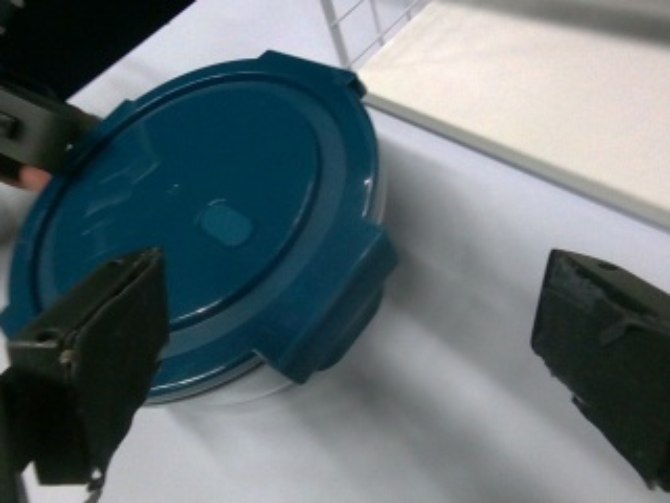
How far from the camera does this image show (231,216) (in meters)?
0.145

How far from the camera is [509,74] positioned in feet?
0.732

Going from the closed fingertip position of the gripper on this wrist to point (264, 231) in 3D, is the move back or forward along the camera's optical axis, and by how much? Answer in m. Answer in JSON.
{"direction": "forward", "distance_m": 0.026}

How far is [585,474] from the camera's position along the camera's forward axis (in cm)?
14.4

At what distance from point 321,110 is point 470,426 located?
12.2 centimetres

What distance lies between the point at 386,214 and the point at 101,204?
123 mm

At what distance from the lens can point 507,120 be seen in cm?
20.9

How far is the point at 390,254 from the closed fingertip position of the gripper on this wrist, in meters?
0.024

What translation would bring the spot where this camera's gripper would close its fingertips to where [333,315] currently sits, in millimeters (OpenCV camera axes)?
(-2, 11, 10)

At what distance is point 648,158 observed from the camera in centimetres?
18.1

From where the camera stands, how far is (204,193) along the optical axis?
0.508ft

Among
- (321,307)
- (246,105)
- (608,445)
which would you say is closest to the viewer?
(321,307)

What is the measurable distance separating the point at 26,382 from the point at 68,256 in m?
0.119

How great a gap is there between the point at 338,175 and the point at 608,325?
0.088m

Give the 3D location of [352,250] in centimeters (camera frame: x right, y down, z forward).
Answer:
(0.5, 0.0, 12.7)

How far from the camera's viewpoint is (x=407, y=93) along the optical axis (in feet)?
0.773

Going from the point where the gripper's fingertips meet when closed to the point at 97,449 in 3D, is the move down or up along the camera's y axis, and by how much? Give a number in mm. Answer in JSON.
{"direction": "down", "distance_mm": 22}

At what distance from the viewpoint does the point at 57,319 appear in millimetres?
63

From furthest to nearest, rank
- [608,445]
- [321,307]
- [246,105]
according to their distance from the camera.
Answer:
1. [246,105]
2. [608,445]
3. [321,307]

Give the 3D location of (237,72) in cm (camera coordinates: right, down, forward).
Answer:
(-4.0, -7.3, 18.2)

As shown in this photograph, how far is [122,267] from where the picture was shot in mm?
81

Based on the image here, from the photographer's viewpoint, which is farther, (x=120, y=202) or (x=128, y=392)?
(x=120, y=202)

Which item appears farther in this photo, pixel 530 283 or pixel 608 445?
pixel 530 283

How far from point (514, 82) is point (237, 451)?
8.05 inches

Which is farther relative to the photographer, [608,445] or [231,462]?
[231,462]

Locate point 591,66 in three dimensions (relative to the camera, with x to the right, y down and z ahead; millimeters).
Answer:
(115, -84, 212)

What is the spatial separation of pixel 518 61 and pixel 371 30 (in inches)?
4.17
